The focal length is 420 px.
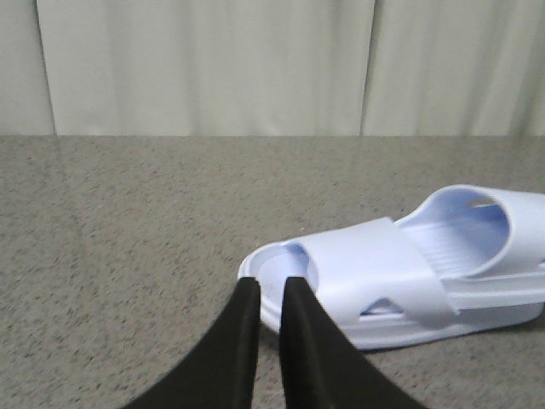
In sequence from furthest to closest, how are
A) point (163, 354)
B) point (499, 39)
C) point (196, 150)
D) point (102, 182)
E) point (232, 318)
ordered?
1. point (499, 39)
2. point (196, 150)
3. point (102, 182)
4. point (163, 354)
5. point (232, 318)

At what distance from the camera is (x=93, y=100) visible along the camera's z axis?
1.829ft

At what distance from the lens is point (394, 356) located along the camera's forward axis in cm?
28.4

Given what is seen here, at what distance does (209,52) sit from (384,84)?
10.15 inches

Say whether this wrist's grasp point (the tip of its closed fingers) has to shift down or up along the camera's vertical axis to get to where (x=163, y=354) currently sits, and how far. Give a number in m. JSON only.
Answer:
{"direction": "down", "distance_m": 0.075}

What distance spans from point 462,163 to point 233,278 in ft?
1.298

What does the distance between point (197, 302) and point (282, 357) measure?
0.222 m

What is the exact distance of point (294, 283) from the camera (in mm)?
107

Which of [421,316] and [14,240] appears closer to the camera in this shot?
[421,316]

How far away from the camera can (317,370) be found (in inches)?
2.82

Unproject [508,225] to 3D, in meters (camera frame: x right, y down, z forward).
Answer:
(0.170, 0.027, 0.305)

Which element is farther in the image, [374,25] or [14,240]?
[374,25]

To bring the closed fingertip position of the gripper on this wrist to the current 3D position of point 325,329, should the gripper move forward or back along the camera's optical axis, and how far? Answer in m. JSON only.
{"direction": "back", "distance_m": 0.031}

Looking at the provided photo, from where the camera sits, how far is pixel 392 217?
44.2cm

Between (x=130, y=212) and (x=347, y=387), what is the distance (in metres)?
0.383

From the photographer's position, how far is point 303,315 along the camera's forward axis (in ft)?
0.297

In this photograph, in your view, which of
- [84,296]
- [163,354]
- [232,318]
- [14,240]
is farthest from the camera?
[14,240]

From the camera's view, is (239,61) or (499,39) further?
(499,39)

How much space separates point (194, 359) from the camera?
0.241 feet

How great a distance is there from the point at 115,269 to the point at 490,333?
291 millimetres

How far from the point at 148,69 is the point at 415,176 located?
371 millimetres

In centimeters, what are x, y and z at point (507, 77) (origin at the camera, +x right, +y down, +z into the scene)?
(36.2, -17.0, 65.4)

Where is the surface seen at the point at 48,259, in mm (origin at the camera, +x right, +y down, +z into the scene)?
(-184, 59, 349)

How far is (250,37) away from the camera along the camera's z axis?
557 millimetres

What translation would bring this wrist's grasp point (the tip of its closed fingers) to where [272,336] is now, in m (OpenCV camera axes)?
(0.000, 0.070, 0.174)

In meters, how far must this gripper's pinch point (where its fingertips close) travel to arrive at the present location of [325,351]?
0.040

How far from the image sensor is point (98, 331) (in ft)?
0.939
